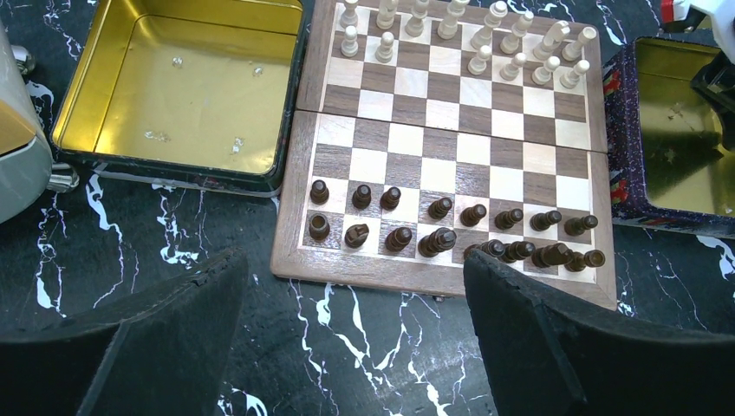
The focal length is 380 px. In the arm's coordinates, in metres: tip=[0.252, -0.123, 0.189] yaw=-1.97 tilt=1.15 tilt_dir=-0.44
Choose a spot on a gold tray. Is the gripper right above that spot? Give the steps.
Gold tray: at (174, 100)
Going straight down, the gripper lands at: (338, 286)
Error right in the picture ≈ -0.155 m
Error up in the picture ≈ 0.168 m
Picture right, in the arm's axes = (cos(yaw), sin(yaw)) = (cos(-1.97), sin(-1.97)) = (-0.389, -0.921)
Picture up, in the arm's axes = (-sin(yaw), cos(yaw)) = (0.921, -0.389)
Move = error right · picture right + error up · picture up = -0.155 · (-0.389, -0.921) + 0.168 · (0.921, -0.389) = (0.215, 0.077) m
Target = tip + move = (0.252, -0.123) + (0.215, 0.077) = (0.467, -0.046) m
Distance to move = √(0.215² + 0.077²) = 0.228 m
Lined up (within 0.02 m)? 0.228 ≥ 0.02, so no
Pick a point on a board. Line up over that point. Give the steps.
Board: at (427, 129)
Going straight down, the gripper lands at: (338, 286)
Error right in the picture ≈ 0.077 m
Error up in the picture ≈ 0.138 m
Picture right, in the arm's axes = (cos(yaw), sin(yaw)) = (cos(-1.97), sin(-1.97)) = (-0.389, -0.921)
Picture up, in the arm's axes = (-sin(yaw), cos(yaw)) = (0.921, -0.389)
Move = error right · picture right + error up · picture up = 0.077 · (-0.389, -0.921) + 0.138 · (0.921, -0.389) = (0.097, -0.125) m
Target = tip + move = (0.252, -0.123) + (0.097, -0.125) = (0.349, -0.248) m
Distance to move = √(0.097² + (-0.125)²) = 0.158 m
Lined up already (within 0.02 m)? 0.158 ≥ 0.02, so no
